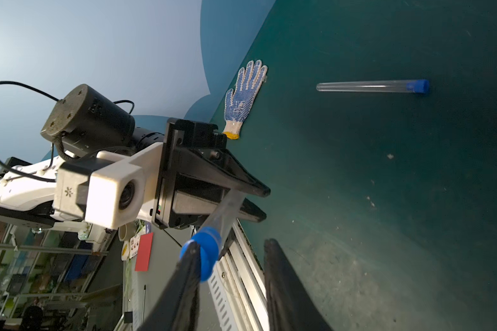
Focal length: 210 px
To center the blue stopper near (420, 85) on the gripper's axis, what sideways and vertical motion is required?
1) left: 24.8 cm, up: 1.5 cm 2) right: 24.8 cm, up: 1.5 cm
2
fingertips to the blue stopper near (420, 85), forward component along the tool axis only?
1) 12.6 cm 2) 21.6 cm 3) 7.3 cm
2
